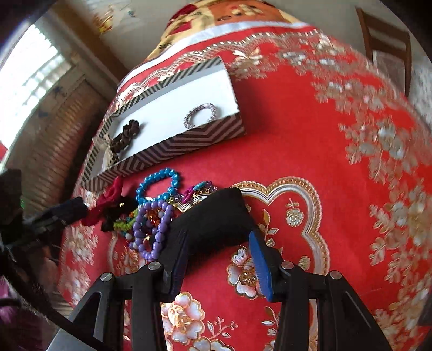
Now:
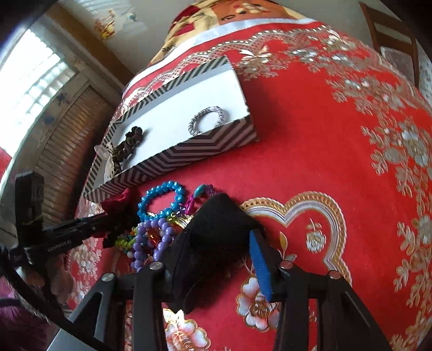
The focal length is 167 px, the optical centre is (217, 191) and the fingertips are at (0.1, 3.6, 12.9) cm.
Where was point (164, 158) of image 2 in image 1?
[162, 148]
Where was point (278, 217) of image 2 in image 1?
[261, 197]
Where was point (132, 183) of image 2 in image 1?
[130, 171]
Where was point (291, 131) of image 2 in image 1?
[275, 126]
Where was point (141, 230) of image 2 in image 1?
[141, 211]
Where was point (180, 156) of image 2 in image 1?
[177, 146]
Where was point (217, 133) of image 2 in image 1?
[210, 127]
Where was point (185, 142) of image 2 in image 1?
[181, 134]
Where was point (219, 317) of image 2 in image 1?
[212, 287]
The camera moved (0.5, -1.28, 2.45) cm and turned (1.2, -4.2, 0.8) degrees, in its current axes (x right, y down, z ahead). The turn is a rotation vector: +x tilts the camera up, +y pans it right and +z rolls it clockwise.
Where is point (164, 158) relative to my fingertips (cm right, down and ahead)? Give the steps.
Match in image 1: (162, 148)
Lens distortion: too large to triangulate
Estimated depth ~ 17.9 cm
Right of the camera ~ -5.9 cm
Down from the camera ~ -3.7 cm
Offset = (right, down, depth) - fingertips = (-5.9, -3.7, 17.9) - (0.1, 3.6, 12.9) = (-6.0, -7.3, 5.0) cm
Is that point where the fingertips would close? no
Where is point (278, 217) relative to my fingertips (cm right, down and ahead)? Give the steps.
Match in image 1: (261, 197)
Lens distortion: too large to triangulate
Estimated depth ~ 12.8 cm
Right of the camera ~ 4.9 cm
Down from the camera ~ 2.1 cm
Offset = (right, down, depth) - fingertips = (4.9, 2.1, 12.8) - (0.1, 3.6, 12.9) = (4.8, -1.5, -0.1) cm
Is that point where the fingertips would close? maybe
